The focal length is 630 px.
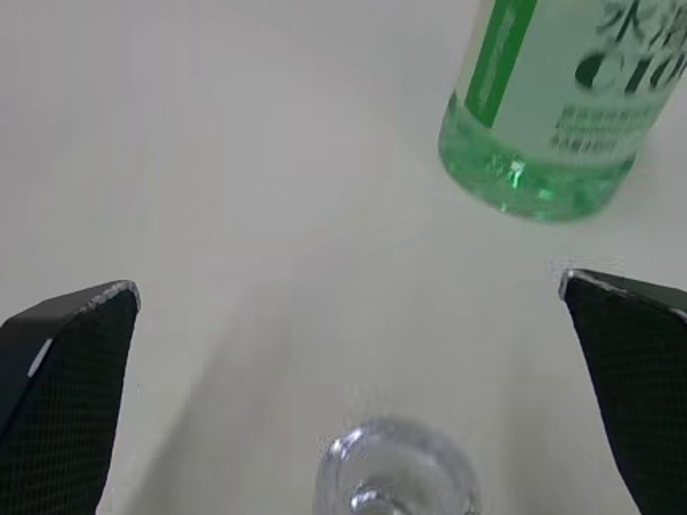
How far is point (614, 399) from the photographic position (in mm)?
95

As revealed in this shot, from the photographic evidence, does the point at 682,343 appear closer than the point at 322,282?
Yes

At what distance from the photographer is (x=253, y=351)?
151 mm

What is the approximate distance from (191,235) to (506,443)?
9.6 centimetres

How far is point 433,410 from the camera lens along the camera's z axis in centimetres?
14.6

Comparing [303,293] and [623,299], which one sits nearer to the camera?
[623,299]

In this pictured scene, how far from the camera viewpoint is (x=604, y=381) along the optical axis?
98 millimetres

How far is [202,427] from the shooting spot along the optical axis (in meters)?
0.135

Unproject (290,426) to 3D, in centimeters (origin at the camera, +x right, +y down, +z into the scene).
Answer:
(-1.2, 3.7, 13.9)

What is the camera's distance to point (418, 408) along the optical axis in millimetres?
146

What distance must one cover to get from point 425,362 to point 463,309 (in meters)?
0.022

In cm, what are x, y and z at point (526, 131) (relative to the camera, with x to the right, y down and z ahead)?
(5.3, -3.7, 18.8)

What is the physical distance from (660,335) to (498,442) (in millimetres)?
69

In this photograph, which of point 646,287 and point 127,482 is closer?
point 646,287

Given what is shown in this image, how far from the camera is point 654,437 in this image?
0.274 feet

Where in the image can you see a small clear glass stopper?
(396, 501)

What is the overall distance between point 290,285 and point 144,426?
0.171ft

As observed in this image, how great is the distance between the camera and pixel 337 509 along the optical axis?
12.7 centimetres
